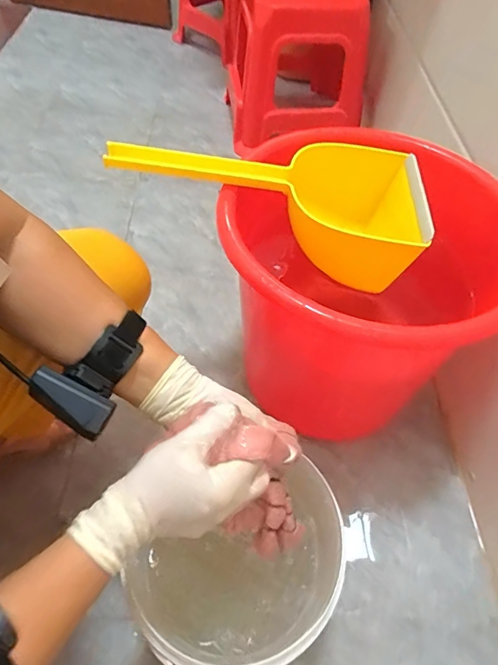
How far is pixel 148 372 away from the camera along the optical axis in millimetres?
377

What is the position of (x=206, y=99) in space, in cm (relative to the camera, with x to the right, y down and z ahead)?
(-12.8, -70.7, 130.7)

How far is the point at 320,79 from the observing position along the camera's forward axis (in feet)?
4.268

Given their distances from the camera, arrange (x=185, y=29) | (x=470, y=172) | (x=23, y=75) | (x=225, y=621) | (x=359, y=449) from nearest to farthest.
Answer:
(x=225, y=621)
(x=470, y=172)
(x=359, y=449)
(x=23, y=75)
(x=185, y=29)

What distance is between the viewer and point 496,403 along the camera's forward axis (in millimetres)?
604

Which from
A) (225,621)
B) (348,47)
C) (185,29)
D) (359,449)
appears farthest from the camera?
(185,29)

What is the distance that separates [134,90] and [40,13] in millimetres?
614

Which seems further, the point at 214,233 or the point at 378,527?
the point at 214,233

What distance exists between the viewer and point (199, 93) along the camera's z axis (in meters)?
1.321

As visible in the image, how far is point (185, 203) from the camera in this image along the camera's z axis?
106.0 cm

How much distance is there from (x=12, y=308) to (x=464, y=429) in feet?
2.056

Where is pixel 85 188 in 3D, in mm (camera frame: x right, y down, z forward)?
(-396, -349, 1054)

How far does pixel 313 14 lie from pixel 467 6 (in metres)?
0.307

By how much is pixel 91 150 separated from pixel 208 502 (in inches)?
43.73

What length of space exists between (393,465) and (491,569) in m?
0.180

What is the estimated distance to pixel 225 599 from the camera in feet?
1.586

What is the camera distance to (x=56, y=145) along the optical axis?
1160 mm

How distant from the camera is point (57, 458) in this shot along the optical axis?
67.1 cm

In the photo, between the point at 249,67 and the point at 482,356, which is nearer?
the point at 482,356

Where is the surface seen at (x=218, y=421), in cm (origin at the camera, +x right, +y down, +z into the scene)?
(-2.3, 6.8, 33.5)

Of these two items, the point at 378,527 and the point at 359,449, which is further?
the point at 359,449

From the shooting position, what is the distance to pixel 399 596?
0.579 meters

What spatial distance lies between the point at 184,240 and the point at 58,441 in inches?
19.64
